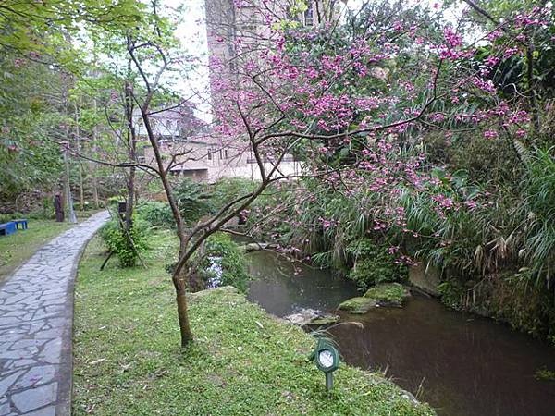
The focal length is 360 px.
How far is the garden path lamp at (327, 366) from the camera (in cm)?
237.5
